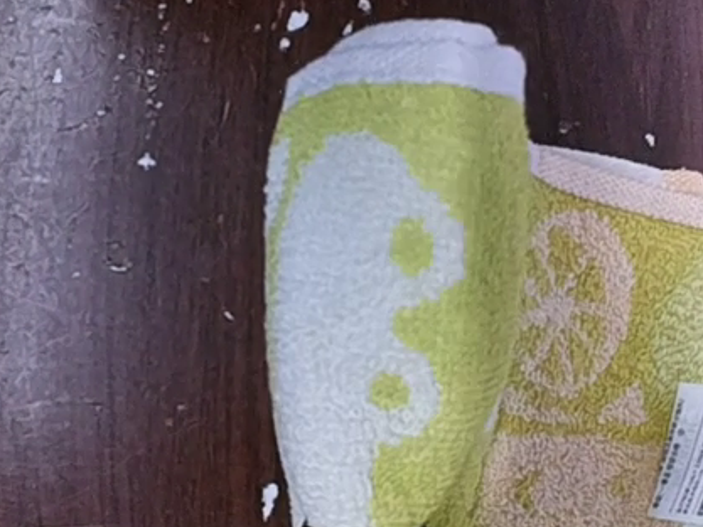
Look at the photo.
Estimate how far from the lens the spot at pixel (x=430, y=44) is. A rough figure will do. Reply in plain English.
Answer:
The camera is separated from the spot at pixel (x=430, y=44) by 7 centimetres.
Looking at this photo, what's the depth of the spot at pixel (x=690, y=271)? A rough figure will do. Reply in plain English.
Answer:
In this image, the depth of the spot at pixel (x=690, y=271) is roughly 12 centimetres.
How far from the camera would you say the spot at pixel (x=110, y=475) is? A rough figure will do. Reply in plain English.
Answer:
Along the camera's viewing axis, the spot at pixel (x=110, y=475) is 11 centimetres out.
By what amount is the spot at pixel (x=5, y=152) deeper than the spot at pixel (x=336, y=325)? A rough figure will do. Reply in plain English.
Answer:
The depth of the spot at pixel (x=5, y=152) minus the depth of the spot at pixel (x=336, y=325) comes out to 3 centimetres.
